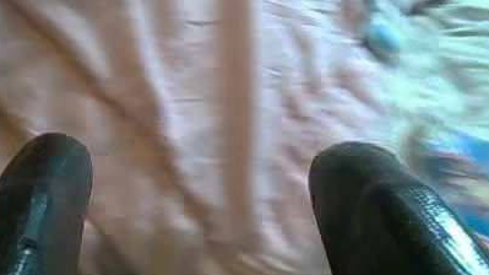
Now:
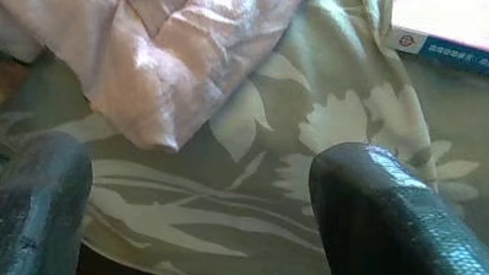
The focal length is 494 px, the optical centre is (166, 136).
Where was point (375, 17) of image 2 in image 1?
hidden
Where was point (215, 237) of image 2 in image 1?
out of view
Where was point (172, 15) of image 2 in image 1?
[241, 257]
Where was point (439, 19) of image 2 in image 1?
hidden
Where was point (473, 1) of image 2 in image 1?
hidden
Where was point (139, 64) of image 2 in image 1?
out of view
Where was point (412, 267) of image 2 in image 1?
on the gripper
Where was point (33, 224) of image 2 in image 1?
on the gripper
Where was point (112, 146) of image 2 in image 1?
out of view
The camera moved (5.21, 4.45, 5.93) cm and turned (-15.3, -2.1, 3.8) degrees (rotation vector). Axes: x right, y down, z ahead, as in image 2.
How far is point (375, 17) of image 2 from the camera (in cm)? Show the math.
Same point in image 1: hidden, so can't triangulate
Depth ≈ 23.1 cm
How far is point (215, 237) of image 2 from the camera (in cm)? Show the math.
Same point in image 1: out of view, so can't triangulate
Depth ≈ 31.7 cm
